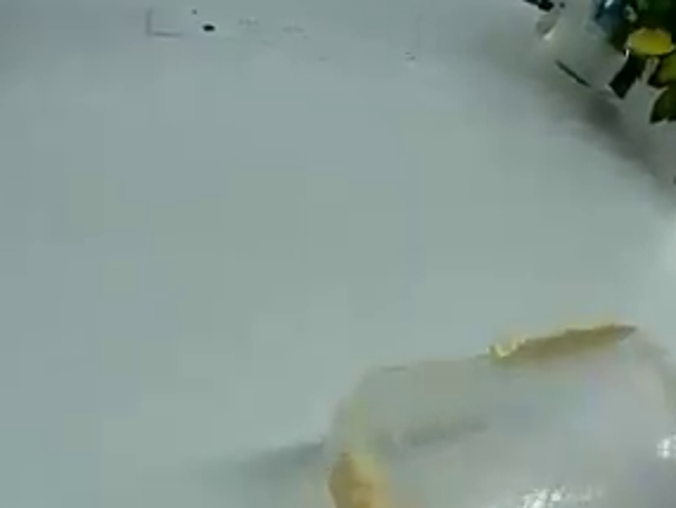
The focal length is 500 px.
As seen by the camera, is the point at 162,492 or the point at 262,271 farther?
the point at 262,271

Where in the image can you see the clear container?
[523, 497]

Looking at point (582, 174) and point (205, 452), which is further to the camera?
point (582, 174)

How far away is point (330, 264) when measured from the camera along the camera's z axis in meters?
0.26

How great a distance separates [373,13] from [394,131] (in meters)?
0.25

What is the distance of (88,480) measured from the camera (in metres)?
0.15

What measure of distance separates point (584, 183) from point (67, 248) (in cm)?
42.2

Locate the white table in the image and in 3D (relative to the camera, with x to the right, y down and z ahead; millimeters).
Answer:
(60, 224), at (-139, -20, 223)

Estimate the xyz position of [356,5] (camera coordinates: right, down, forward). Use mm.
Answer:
(7, -287, 534)

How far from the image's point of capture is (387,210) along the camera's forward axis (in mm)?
303

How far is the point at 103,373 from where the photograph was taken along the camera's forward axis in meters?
0.18

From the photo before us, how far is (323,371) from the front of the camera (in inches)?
8.47

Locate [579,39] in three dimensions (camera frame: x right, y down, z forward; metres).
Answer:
(0.376, -0.377, 0.719)

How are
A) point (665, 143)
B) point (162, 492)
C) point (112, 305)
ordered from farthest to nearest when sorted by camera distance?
1. point (665, 143)
2. point (112, 305)
3. point (162, 492)

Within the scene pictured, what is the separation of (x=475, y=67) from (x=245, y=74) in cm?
28.7

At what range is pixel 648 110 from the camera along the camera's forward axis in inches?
23.17

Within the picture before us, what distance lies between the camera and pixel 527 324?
276 millimetres

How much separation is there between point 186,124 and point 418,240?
16.1cm

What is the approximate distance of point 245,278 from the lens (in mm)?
236
